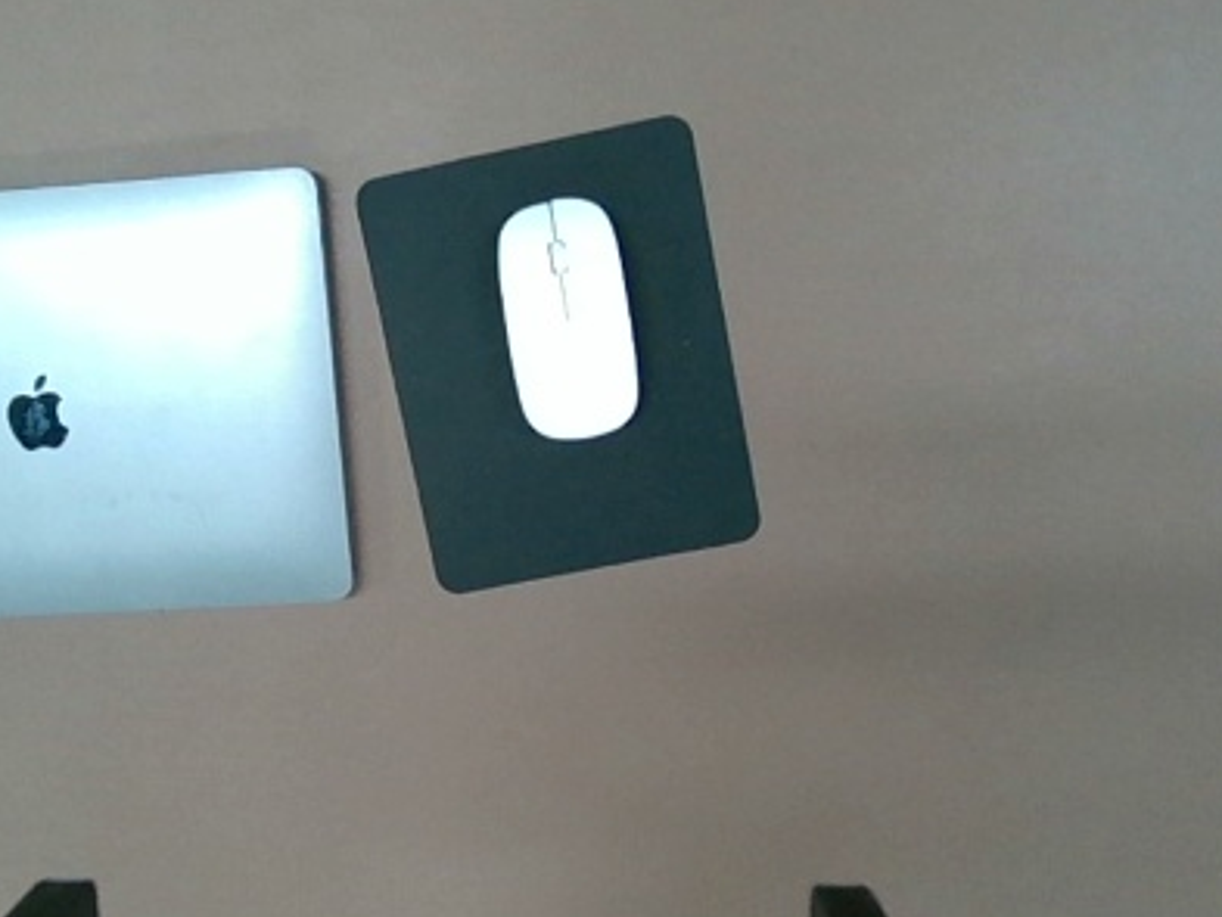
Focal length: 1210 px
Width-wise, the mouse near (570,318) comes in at 0.058 meters.
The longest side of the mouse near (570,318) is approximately 0.113 meters.
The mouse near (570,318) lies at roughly 0.564 meters from the camera.
